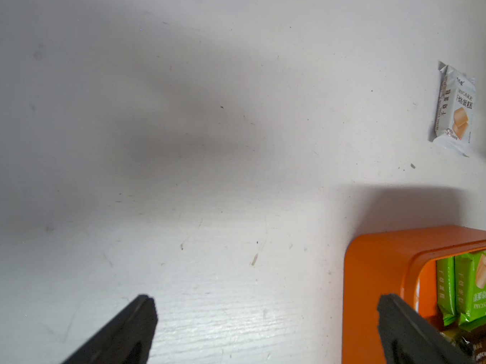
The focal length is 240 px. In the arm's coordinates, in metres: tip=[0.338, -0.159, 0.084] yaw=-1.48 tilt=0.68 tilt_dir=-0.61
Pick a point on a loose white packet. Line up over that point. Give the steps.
Loose white packet: pixel (455, 110)
Where the gripper would land: (218, 253)
Offset right in the image: about 0.250 m
Offset up in the image: about 0.113 m
Image right, in the arm's axes = (cos(yaw), sin(yaw)) = (cos(-1.48), sin(-1.48)) = (0.091, -0.996)
Image up, in the arm's axes = (-sin(yaw), cos(yaw)) = (0.996, 0.091)
Move = offset right * image right + offset up * image up = 0.250 * (0.091, -0.996) + 0.113 * (0.996, 0.091) = (0.135, -0.239) m
New position = tip + move = (0.338, -0.159) + (0.135, -0.239) = (0.473, -0.398) m
Length of the move = sqrt(0.135^2 + (-0.239)^2) = 0.274 m
Lined up before the move (within 0.02 m)? 0.274 >= 0.02, so no
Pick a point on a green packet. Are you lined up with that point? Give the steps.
Green packet: pixel (473, 284)
Where the gripper would land: (218, 253)
Offset right in the image: about 0.240 m
Offset up in the image: about -0.051 m
Image right, in the arm's axes = (cos(yaw), sin(yaw)) = (cos(-1.48), sin(-1.48)) = (0.091, -0.996)
Image up, in the arm's axes = (-sin(yaw), cos(yaw)) = (0.996, 0.091)
Move = offset right * image right + offset up * image up = 0.240 * (0.091, -0.996) + (-0.051) * (0.996, 0.091) = (-0.029, -0.244) m
New position = tip + move = (0.338, -0.159) + (-0.029, -0.244) = (0.309, -0.403) m
Length of the move = sqrt((-0.029)^2 + (-0.244)^2) = 0.246 m
Lined up (within 0.02 m)? 0.246 >= 0.02, so no
